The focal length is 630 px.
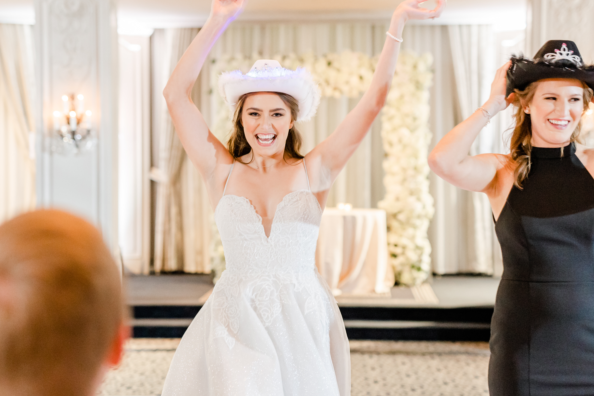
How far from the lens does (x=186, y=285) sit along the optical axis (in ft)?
25.6

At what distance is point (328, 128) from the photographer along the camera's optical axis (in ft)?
28.5

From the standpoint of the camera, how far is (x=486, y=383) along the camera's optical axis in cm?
485

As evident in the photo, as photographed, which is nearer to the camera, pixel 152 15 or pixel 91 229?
pixel 91 229

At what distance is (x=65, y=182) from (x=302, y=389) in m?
4.41

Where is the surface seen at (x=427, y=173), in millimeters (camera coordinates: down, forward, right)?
(-322, 8278, 1707)

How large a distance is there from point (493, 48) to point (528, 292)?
7.00 m

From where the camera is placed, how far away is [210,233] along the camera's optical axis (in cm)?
869

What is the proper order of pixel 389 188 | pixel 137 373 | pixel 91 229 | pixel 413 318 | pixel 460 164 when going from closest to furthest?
pixel 91 229 < pixel 460 164 < pixel 137 373 < pixel 413 318 < pixel 389 188

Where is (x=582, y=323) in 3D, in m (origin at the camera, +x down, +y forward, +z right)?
(0.42, 2.14, 0.95)

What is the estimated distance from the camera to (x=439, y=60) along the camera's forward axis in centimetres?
860

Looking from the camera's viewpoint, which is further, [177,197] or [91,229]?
[177,197]

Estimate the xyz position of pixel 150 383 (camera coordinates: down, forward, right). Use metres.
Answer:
(1.42, 4.87, -1.12)

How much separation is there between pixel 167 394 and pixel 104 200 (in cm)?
400

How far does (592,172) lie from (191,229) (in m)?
6.92

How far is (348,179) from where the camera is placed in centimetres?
867

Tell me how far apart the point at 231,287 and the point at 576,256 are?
1.23 meters

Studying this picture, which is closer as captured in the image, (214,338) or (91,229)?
(91,229)

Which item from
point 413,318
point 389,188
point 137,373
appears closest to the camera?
point 137,373

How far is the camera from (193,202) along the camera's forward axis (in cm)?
872

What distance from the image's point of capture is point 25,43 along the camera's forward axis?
27.2ft

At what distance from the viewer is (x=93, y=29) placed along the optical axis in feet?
19.2

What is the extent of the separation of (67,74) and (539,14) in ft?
14.3
